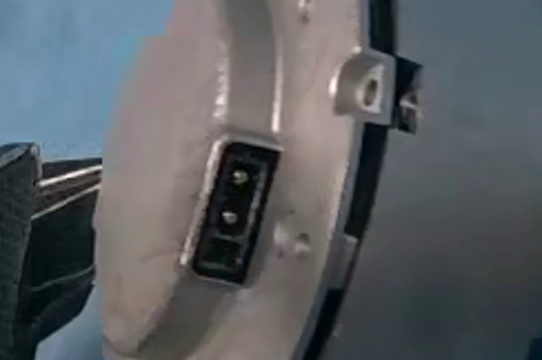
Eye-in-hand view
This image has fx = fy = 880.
1. How long is the small socket?
1.7 centimetres or so.
2. If I'm looking through this camera, how far away is the housing?
Roughly 9.9 centimetres from the viewpoint.
3. Tell me how far into the scene the small socket sits, measured from the camera.
About 10.7 centimetres from the camera.
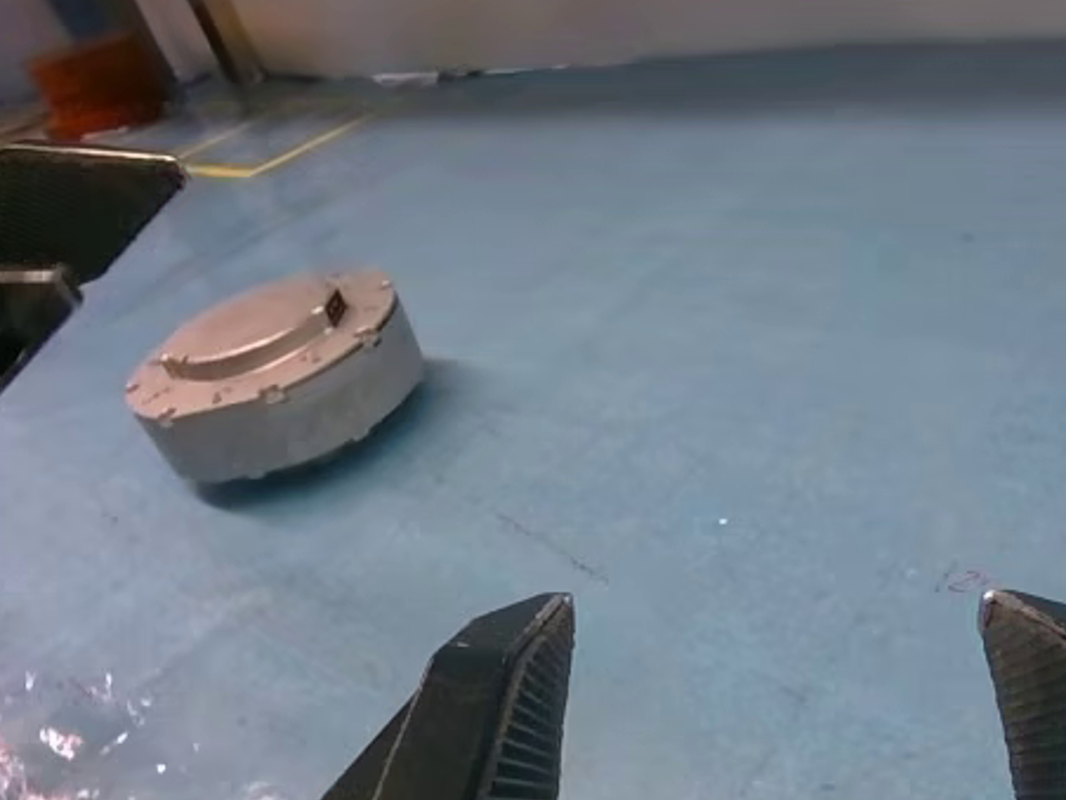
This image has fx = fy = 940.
4. If I'm looking through this camera, how far away is the motor housing?
Roughly 29.7 centimetres from the viewpoint.
